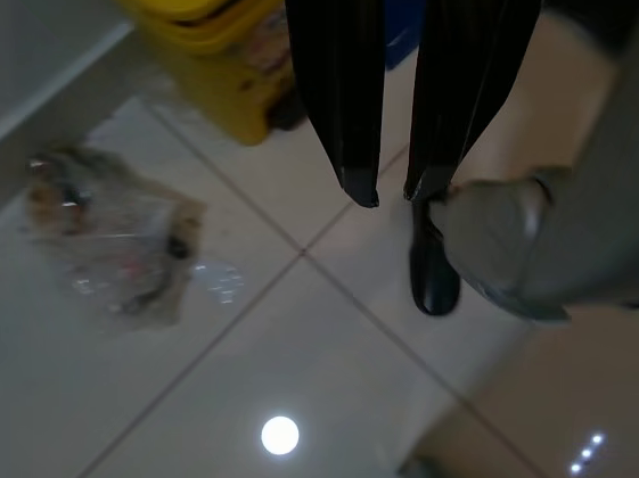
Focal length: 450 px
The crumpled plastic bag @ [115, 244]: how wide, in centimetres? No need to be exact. About 22 cm
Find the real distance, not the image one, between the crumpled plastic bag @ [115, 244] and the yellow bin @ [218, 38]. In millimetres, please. About 271 mm
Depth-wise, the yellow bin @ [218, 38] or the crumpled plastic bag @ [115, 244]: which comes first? The yellow bin
